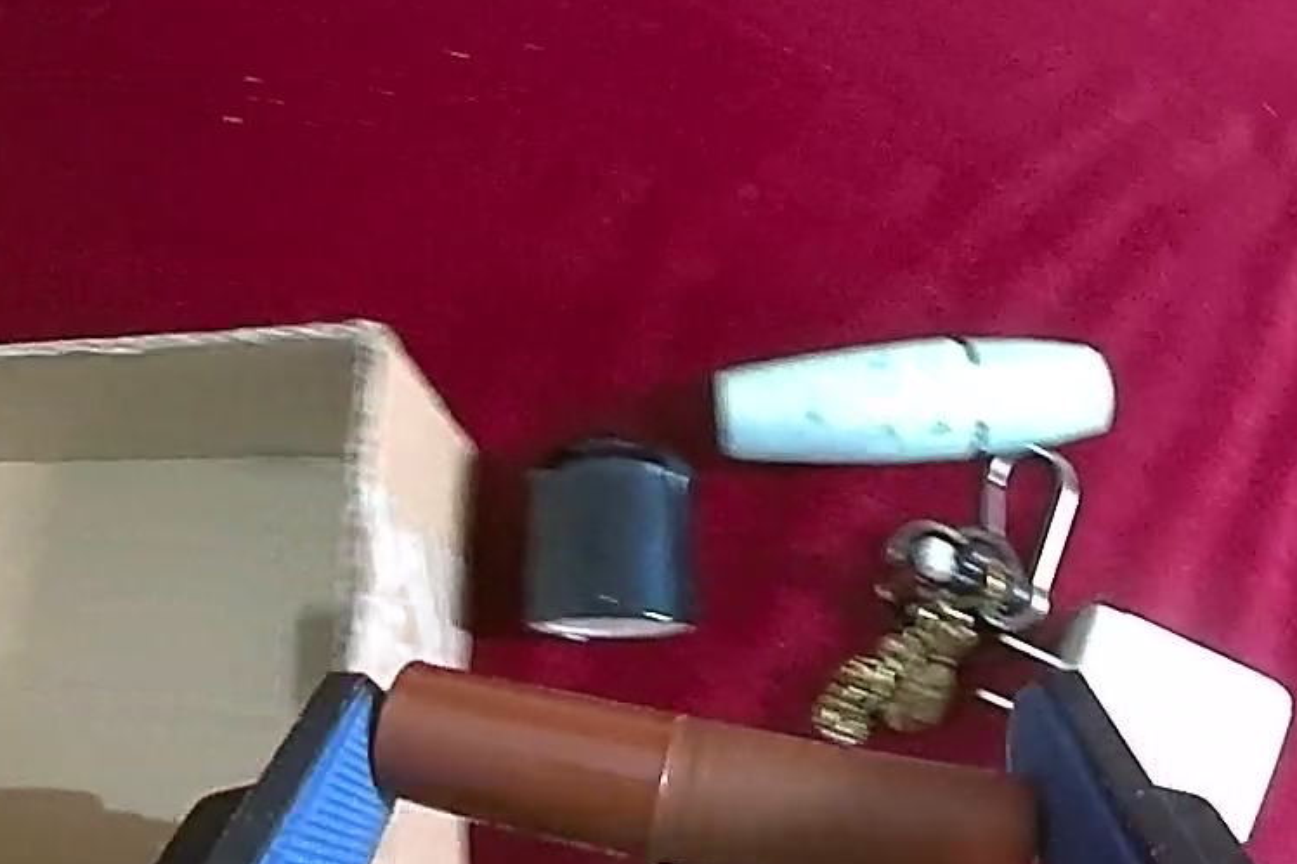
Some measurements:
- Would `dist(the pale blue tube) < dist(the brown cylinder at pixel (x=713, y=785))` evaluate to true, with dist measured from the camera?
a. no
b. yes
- a. no
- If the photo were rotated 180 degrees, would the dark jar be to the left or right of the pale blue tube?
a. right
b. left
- a. right
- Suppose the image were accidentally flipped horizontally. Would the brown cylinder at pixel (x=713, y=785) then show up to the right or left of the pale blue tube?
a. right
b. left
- a. right
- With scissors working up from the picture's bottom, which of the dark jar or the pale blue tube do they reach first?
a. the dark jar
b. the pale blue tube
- a. the dark jar
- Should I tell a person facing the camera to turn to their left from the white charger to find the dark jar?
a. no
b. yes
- a. no
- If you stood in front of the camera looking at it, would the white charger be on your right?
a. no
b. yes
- a. no
